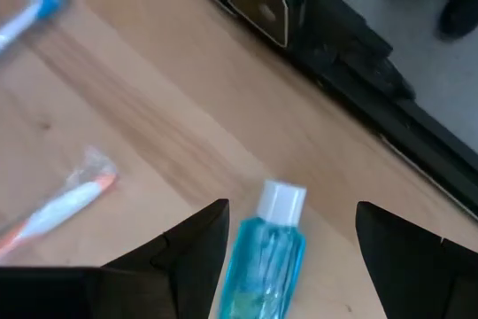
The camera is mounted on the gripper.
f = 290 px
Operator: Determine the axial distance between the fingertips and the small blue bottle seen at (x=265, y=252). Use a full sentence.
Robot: In the gripper's forward direction, the gap from the tips to the small blue bottle seen at (x=265, y=252) measures 1.9 centimeters.
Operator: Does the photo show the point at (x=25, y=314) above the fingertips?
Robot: No.
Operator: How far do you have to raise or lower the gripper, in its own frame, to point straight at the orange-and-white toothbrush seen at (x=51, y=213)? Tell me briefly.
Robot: Move the gripper 3.2 centimeters down.
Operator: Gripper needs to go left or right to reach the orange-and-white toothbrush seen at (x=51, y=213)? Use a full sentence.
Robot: To reach the orange-and-white toothbrush seen at (x=51, y=213), the hand has to go left.
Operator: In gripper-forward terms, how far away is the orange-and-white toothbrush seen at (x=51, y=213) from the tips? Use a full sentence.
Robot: The forward distance from the fingertips along the tool axis to the orange-and-white toothbrush seen at (x=51, y=213) is 5.4 centimeters.
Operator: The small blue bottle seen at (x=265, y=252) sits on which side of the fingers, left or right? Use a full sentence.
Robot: The small blue bottle seen at (x=265, y=252) is positioned to the gripper's left.
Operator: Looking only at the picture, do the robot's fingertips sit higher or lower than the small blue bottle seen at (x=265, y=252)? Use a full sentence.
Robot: In the picture, the robot's fingertips appear higher than the small blue bottle seen at (x=265, y=252).
